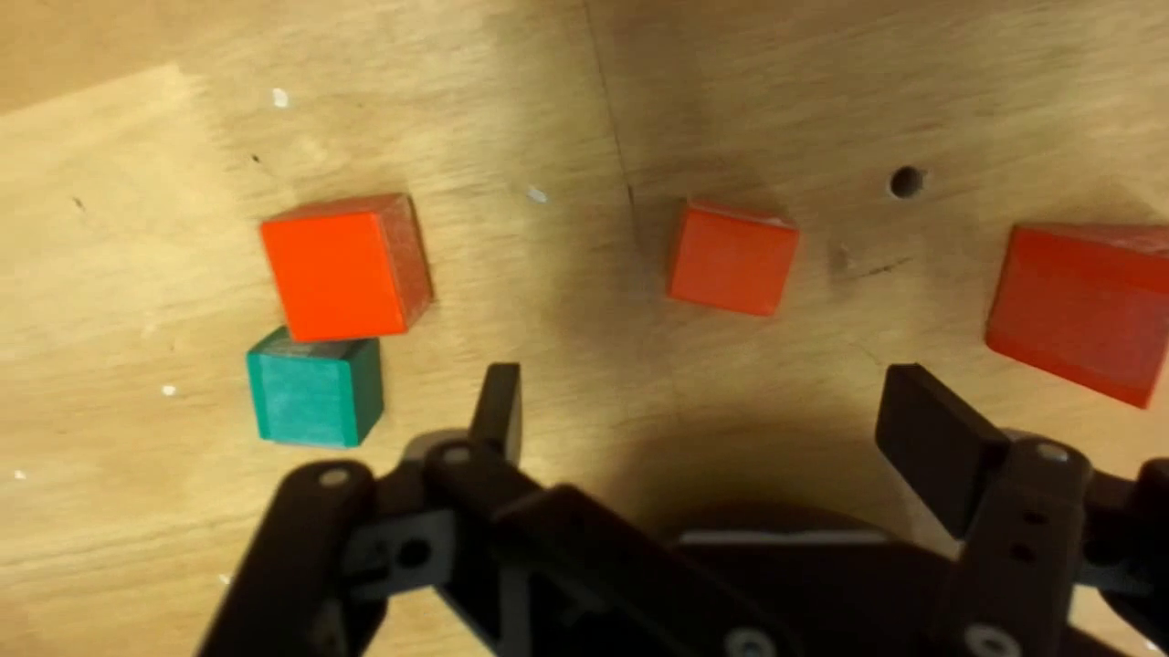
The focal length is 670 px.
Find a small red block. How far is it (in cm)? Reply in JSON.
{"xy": [733, 258], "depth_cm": 19.2}
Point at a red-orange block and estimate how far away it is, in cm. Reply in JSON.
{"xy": [338, 277], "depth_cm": 19.4}
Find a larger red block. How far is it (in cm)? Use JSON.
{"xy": [1082, 311], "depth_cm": 18.3}
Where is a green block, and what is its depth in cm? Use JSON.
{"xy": [310, 393], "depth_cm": 21.3}
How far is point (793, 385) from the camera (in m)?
0.225
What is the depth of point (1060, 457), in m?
0.114
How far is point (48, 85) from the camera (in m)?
0.208
